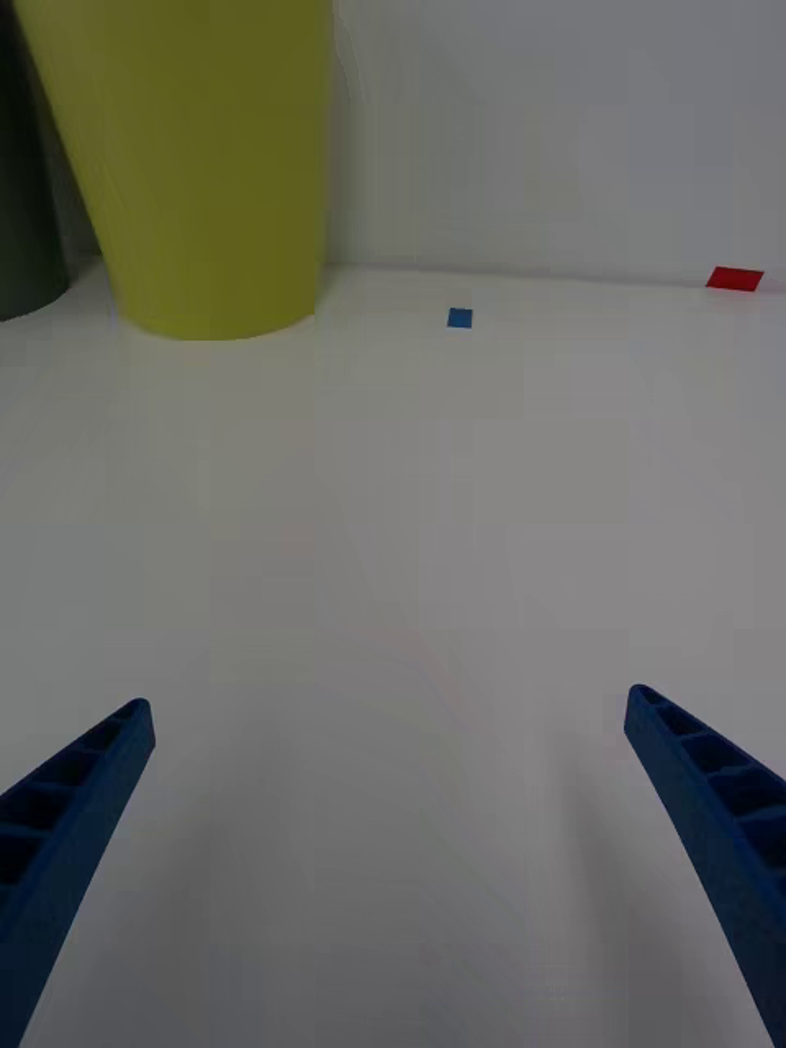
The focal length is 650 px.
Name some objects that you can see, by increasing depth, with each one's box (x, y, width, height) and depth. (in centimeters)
- yellow cup: [15, 0, 317, 339]; 37.2 cm
- blue square: [447, 308, 26, 21]; 51.2 cm
- red square: [707, 267, 58, 24]; 57.9 cm

